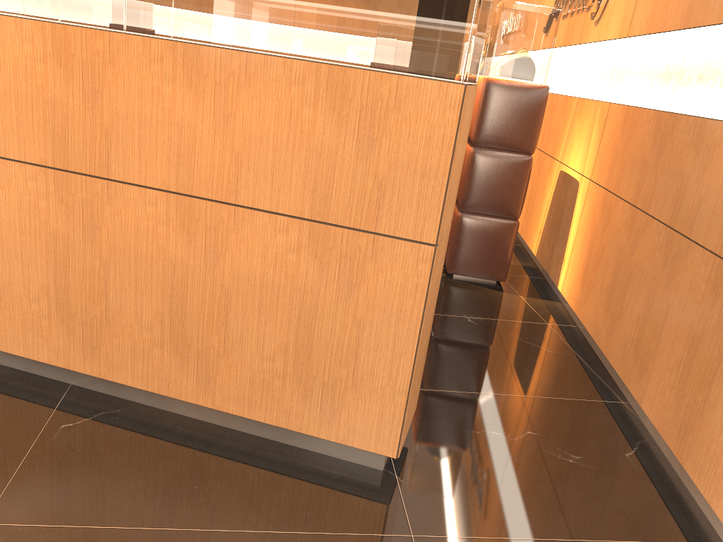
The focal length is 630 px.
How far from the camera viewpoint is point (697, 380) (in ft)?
8.31

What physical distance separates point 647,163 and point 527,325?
1272 millimetres

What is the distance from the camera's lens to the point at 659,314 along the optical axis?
2946mm

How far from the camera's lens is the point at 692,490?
2.55 meters

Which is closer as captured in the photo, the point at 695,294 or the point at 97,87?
the point at 97,87

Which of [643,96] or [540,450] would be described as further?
[643,96]

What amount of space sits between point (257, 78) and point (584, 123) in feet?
10.6

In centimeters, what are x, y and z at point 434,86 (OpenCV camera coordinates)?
(22, -57, 192)

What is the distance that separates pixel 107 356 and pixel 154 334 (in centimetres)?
25

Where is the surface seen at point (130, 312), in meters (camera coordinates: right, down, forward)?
(-0.90, 0.16, 2.43)

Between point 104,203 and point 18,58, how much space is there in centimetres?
59

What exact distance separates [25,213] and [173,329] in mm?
736

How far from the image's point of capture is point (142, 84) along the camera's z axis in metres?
2.16

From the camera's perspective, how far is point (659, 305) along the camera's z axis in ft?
9.71

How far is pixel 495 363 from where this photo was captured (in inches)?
137

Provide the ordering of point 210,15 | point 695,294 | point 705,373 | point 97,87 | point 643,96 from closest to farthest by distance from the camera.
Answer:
point 210,15, point 97,87, point 705,373, point 695,294, point 643,96

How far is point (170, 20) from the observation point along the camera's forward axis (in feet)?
6.82

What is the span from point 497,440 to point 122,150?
6.32ft

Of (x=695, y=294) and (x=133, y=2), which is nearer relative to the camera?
(x=133, y=2)

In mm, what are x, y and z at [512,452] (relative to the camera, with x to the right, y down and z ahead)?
(642, 771, 2655)

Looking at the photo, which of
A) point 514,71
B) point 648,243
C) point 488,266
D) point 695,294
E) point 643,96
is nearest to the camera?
point 695,294

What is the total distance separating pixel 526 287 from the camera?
192 inches

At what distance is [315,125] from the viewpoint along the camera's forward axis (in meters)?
2.05
